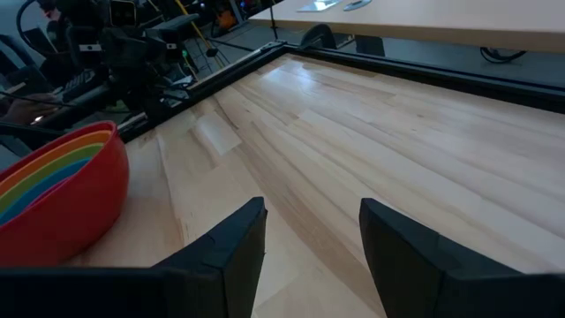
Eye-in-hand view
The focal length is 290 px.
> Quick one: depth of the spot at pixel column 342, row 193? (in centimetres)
30.7
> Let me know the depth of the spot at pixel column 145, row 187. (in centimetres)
47.8
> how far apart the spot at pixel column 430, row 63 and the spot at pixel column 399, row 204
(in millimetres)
284
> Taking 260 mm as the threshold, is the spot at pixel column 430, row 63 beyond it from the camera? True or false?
true
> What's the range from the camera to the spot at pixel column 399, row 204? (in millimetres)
270
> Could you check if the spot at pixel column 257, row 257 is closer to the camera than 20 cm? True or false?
true
